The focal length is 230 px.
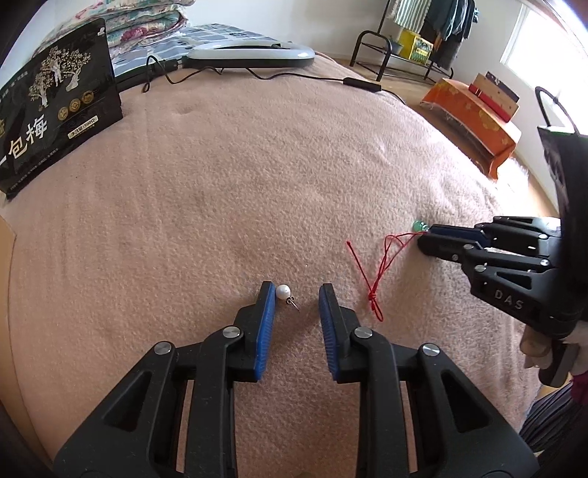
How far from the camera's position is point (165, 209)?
0.141 meters

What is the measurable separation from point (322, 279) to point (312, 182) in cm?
8.1

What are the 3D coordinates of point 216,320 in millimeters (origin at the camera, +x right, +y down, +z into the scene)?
(-42, 47, 110)

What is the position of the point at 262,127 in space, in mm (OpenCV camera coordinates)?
(-33, -104, 207)

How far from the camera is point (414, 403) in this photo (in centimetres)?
5.2

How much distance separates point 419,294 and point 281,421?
0.120 metres

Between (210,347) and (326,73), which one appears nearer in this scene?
(210,347)

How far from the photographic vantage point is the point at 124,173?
153 mm

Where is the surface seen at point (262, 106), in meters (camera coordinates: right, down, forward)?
(-0.038, -0.146, 0.234)

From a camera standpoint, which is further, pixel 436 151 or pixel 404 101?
pixel 404 101

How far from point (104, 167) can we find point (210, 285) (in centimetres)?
16.6

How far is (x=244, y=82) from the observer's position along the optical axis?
0.274 metres

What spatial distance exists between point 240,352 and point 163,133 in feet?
0.718

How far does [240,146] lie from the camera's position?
186 millimetres

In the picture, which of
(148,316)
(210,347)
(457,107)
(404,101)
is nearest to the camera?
(210,347)

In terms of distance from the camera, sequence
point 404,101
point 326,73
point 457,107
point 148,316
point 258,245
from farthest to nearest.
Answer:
point 404,101, point 457,107, point 326,73, point 258,245, point 148,316

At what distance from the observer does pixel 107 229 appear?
0.406ft

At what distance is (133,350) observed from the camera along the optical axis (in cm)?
8.9

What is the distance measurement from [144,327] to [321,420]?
10.9 centimetres

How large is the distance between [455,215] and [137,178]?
302 mm

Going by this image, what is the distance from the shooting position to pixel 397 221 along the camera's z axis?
16.9 cm

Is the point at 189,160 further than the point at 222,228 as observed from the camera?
Yes

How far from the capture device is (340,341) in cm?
7.4
